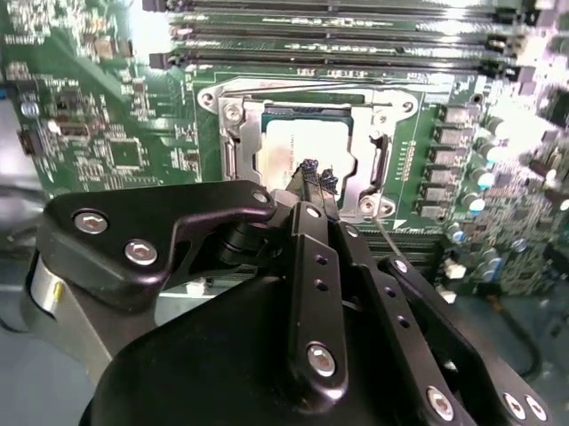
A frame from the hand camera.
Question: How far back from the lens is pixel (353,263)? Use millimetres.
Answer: About 104 millimetres.

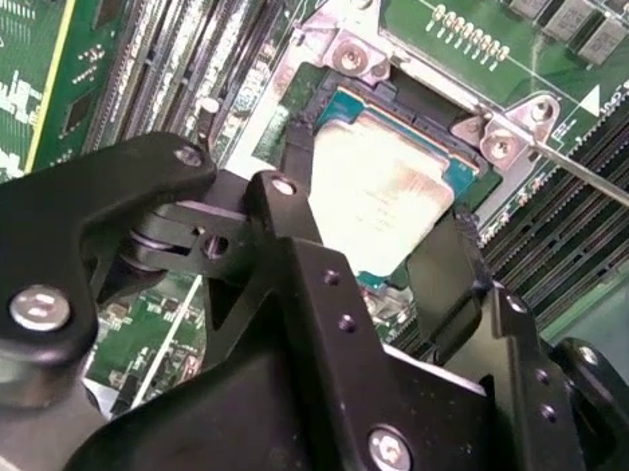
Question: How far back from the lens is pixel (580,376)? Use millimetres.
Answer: About 103 millimetres.

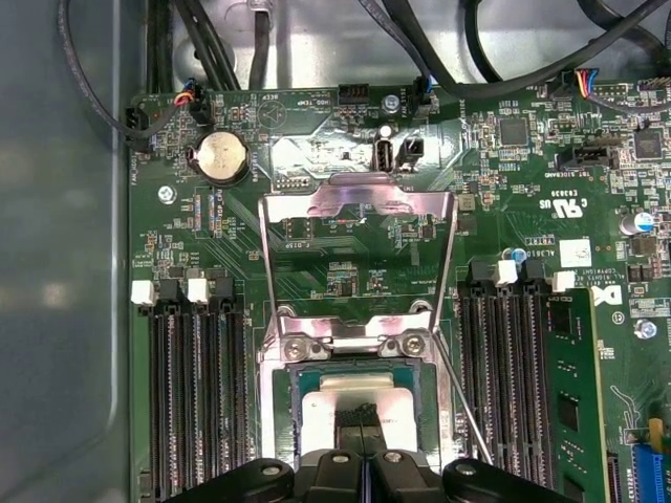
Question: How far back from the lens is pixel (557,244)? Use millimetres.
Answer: About 173 millimetres.

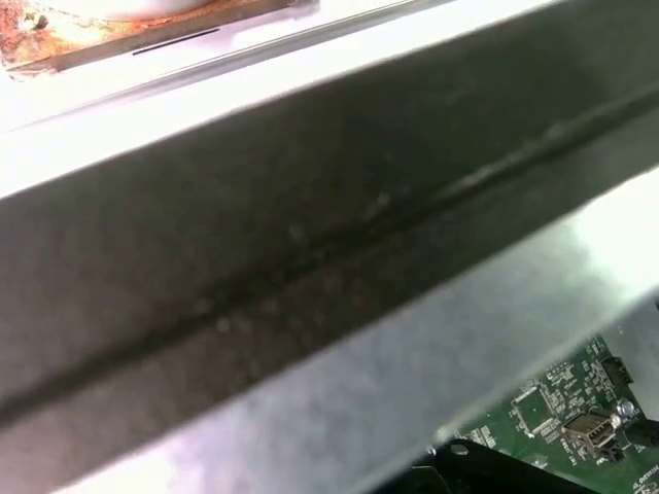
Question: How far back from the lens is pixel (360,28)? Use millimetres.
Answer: About 225 millimetres.

